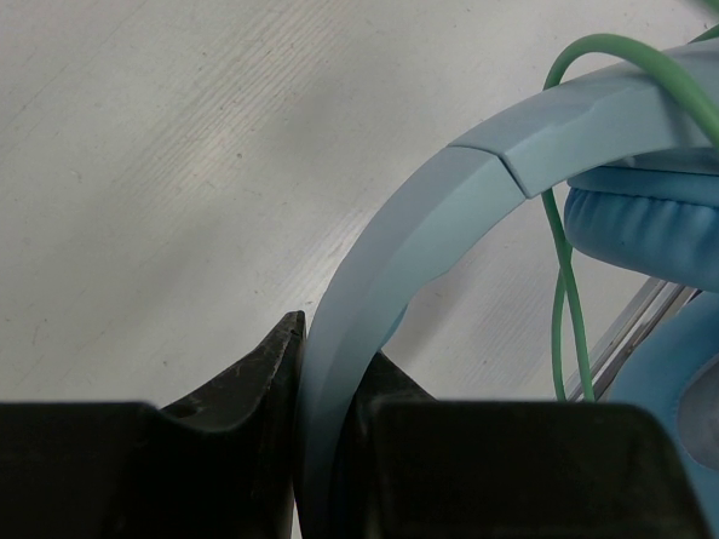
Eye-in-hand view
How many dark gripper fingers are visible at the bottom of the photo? There are two gripper fingers.
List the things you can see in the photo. Blue headphones, green cable, pale wood-grain surface, black gripper fingers
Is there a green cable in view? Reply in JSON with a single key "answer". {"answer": "yes"}
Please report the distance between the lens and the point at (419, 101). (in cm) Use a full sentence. As far as I can tell, the point at (419, 101) is 30.7 centimeters from the camera.
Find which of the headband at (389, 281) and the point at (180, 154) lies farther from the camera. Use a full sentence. Between the point at (180, 154) and the headband at (389, 281), the one that lies farther from the camera is the point at (180, 154).
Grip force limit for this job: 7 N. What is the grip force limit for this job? 7 N
